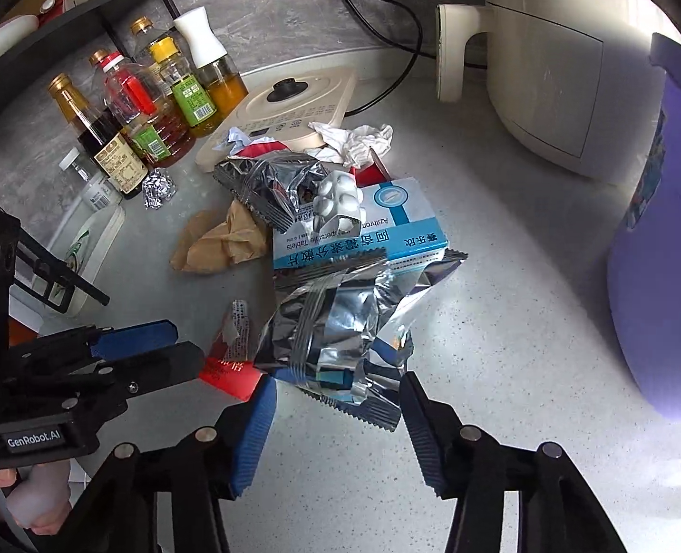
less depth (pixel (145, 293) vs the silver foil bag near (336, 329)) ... silver foil bag near (336, 329)
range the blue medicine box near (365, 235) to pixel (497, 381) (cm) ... 11
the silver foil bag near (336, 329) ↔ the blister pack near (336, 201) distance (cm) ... 8
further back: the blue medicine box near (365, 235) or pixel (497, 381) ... blue medicine box near (365, 235)
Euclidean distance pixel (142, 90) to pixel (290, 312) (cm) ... 39
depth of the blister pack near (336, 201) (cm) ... 15
